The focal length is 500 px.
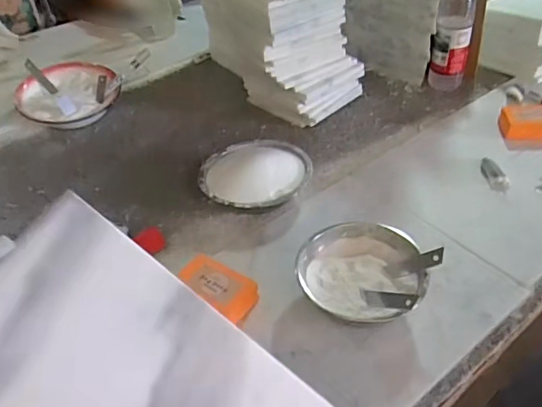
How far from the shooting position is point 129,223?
0.743 meters

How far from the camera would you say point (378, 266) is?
1.974 ft

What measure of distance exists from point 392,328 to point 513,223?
257 millimetres

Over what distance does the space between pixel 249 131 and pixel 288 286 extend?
1.219ft

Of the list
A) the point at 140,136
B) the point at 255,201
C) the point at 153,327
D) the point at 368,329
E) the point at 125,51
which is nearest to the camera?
the point at 153,327

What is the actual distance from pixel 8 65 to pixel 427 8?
89.4 centimetres

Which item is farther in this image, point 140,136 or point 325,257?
point 140,136

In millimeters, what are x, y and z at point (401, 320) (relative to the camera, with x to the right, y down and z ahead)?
(149, 134, 568)

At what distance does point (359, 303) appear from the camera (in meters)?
0.572

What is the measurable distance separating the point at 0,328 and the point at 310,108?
2.115ft

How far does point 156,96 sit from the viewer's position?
1014 millimetres

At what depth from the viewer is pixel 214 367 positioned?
0.349m

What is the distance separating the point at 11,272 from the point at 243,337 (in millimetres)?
162

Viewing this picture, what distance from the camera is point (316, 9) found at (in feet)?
2.666

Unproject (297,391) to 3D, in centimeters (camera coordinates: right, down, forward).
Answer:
(1.9, 13.6, 35.9)

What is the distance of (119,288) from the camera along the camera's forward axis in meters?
0.340

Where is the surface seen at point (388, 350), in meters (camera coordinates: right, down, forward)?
(0.129, 0.160, 0.543)

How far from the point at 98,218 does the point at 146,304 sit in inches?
2.71

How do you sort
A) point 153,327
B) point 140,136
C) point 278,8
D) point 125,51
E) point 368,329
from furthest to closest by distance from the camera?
point 125,51 → point 140,136 → point 278,8 → point 368,329 → point 153,327

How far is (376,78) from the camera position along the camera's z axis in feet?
3.334

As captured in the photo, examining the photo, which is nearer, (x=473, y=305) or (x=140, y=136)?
(x=473, y=305)

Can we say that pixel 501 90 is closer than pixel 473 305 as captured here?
No

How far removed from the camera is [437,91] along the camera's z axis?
0.976 meters
